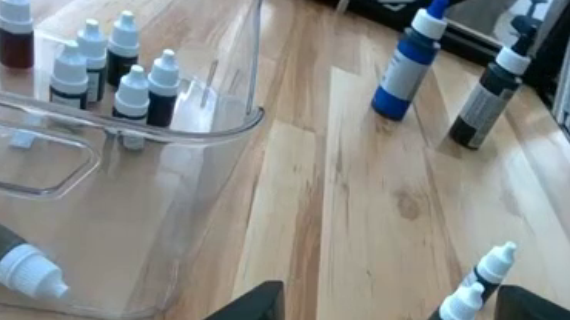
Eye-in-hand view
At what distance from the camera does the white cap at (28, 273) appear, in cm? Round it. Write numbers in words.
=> Nineteen centimetres.
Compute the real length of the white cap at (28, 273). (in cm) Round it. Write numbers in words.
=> Three centimetres.
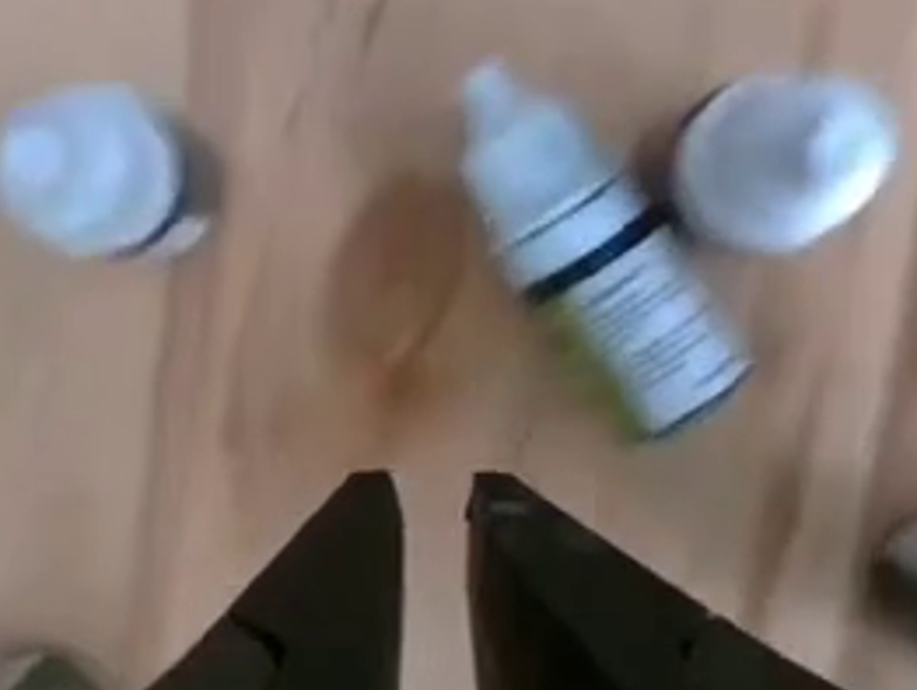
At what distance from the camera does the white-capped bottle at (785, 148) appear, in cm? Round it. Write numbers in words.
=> Eleven centimetres.
